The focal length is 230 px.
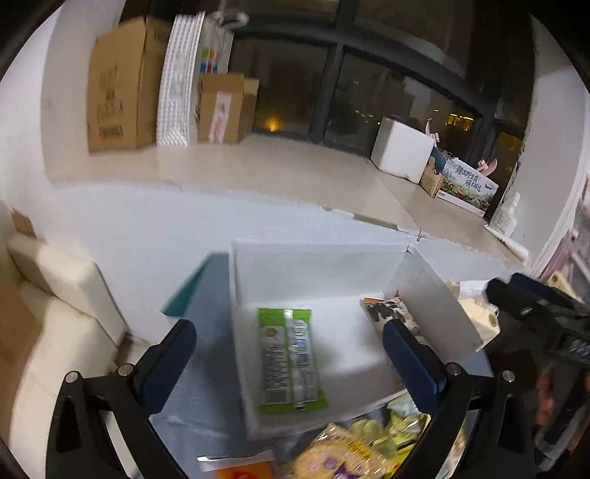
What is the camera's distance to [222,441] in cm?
17.6

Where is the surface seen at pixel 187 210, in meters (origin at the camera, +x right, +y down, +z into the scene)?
(-0.182, -0.078, 0.365)

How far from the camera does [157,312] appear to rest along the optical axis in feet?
1.876

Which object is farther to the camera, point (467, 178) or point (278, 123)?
point (278, 123)

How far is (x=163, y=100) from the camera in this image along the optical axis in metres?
0.434

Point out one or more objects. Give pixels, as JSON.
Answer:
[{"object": "white box", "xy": [236, 280]}]

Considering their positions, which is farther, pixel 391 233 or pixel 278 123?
pixel 278 123

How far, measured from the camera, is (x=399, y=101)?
2.141ft

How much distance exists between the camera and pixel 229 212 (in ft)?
1.203

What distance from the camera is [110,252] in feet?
1.431

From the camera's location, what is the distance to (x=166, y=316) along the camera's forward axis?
0.577 metres

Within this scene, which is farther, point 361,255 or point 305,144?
point 305,144

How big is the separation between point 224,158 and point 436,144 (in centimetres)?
79.4

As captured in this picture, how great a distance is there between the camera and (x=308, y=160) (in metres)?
0.564

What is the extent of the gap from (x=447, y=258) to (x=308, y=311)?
0.329 metres

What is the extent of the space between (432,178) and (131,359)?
1297 mm

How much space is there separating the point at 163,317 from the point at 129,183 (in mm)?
414

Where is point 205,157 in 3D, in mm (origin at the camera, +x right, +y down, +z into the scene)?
(-197, -227, 462)
